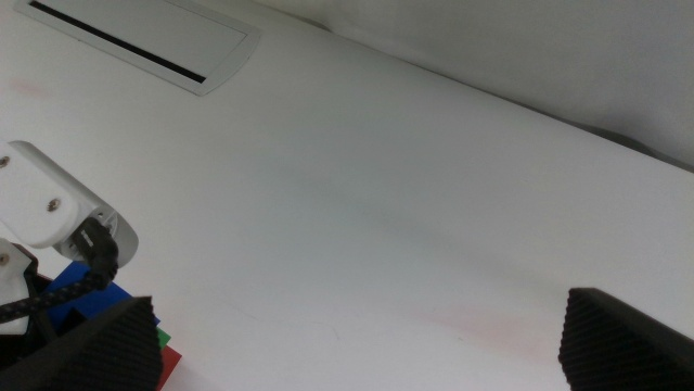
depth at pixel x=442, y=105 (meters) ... 0.571
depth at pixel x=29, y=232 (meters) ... 0.254
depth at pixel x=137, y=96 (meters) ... 0.585
